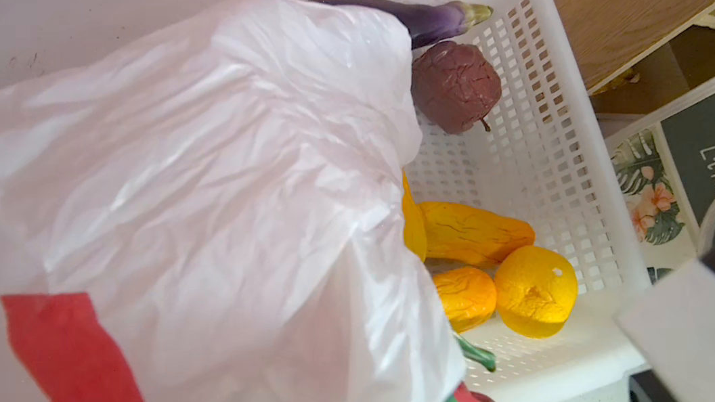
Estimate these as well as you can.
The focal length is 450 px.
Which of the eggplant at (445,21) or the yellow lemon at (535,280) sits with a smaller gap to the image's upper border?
The eggplant

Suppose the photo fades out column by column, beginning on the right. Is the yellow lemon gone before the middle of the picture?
Yes

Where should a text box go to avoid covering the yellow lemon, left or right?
Left

